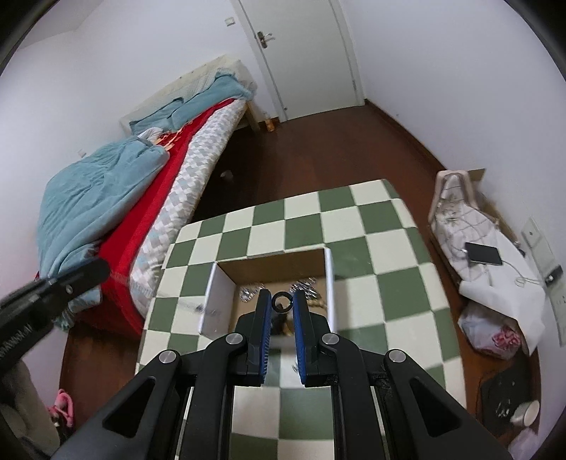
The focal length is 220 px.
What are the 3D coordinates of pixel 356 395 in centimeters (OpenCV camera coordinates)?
(2.0, 4.2, 4.6)

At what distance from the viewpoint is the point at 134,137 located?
2.970 feet

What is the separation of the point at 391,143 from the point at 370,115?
23.83 inches

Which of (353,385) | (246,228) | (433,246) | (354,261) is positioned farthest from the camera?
(433,246)

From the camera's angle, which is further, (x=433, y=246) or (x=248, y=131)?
(x=248, y=131)

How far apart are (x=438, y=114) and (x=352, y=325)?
112.7 cm

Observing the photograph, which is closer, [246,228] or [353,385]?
[353,385]

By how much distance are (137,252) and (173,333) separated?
284 mm

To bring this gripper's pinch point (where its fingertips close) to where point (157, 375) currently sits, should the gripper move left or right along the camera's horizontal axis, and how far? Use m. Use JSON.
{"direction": "left", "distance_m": 0.039}

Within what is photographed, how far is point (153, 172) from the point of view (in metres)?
0.762

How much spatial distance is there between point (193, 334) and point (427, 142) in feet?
4.647

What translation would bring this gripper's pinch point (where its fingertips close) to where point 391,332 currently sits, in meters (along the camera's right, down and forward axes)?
(0.147, 0.087, 0.119)

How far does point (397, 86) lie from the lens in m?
1.050

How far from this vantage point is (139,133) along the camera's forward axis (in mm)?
1816

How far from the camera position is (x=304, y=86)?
68.45 inches

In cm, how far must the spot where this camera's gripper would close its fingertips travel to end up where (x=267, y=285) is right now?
23.2

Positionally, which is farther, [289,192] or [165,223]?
[289,192]

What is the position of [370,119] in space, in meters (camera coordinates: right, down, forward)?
(0.789, -1.080, 1.611)

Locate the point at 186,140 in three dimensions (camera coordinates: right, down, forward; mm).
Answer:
(-507, -533, 997)

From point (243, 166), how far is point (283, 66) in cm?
110.2

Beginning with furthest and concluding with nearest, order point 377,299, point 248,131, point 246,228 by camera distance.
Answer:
point 248,131, point 246,228, point 377,299

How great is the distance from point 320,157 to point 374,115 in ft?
2.871

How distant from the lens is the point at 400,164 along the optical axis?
111.4 cm

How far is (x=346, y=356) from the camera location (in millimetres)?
62

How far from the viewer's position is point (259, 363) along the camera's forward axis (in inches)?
2.55

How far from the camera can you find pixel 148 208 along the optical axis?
62.4cm

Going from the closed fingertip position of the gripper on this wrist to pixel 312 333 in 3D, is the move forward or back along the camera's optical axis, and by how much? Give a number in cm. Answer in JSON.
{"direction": "back", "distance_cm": 5.2}
